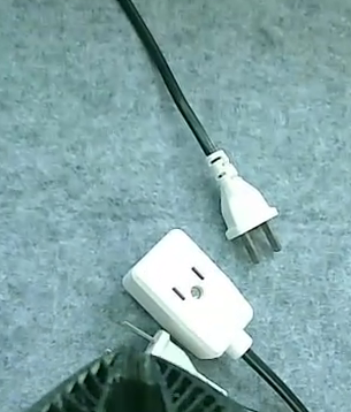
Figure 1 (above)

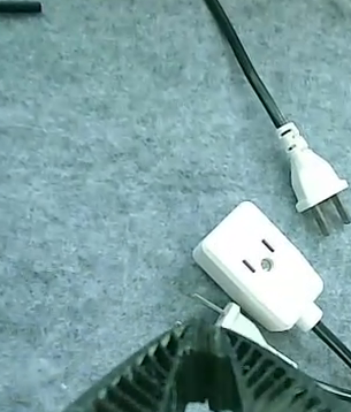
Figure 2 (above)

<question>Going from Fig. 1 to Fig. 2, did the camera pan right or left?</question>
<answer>Left.</answer>
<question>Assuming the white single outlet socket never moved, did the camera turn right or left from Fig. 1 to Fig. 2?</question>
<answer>Left.</answer>
